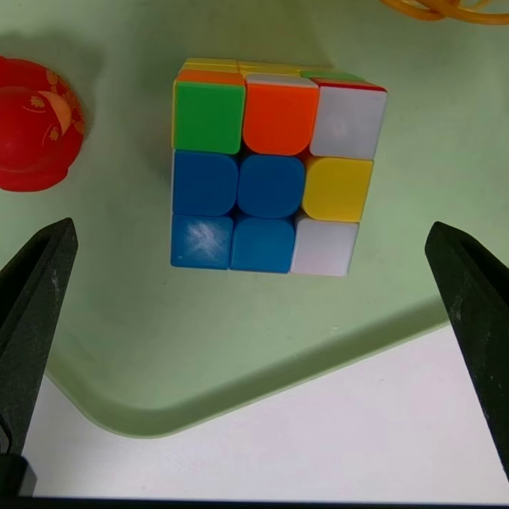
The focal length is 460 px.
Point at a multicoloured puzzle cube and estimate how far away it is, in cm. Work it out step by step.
Location: (277, 122)
Endpoints: (172, 161), (371, 172)
Apparent size = √((371 − 172)² + (172 − 161)²) = 199 px
Actual size ≈ 5.5 cm
Depth = focal length × actual size ÷ apparent size = 460 × 5.5 ÷ 199 = 12.7 cm
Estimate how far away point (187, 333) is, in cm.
22.1
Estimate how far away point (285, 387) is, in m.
0.224
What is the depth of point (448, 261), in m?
0.108
